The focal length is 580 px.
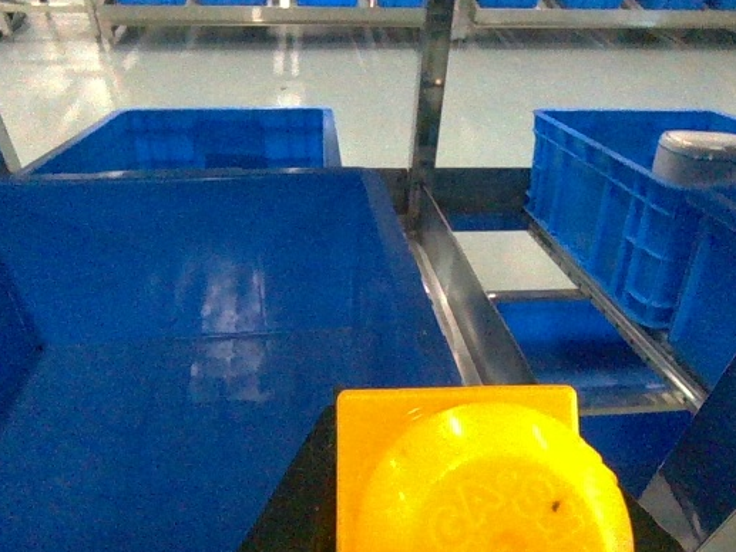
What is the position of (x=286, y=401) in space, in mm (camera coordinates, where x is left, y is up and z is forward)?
(71, -111, 500)

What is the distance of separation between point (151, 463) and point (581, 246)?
619 millimetres

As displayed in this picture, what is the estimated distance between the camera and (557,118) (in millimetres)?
953

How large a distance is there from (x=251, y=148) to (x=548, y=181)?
47.5cm

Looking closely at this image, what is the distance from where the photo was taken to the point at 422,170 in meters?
0.96

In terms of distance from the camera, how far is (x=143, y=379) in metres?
0.52

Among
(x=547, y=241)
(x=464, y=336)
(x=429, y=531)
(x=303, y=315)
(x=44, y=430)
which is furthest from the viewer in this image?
(x=547, y=241)

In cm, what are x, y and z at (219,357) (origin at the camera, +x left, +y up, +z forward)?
(14.1, -7.8, 54.7)

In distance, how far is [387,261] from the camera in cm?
37.5

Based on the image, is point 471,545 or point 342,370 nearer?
point 471,545

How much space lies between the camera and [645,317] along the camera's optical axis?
0.63 meters

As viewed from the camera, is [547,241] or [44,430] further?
[547,241]

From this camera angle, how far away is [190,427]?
1.557ft

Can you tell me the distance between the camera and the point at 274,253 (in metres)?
0.54

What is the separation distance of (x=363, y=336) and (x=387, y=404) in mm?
427

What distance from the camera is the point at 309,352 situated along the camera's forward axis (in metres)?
0.56

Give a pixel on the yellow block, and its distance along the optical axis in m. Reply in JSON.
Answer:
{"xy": [481, 515], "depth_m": 0.059}

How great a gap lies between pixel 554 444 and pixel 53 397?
53.7 centimetres
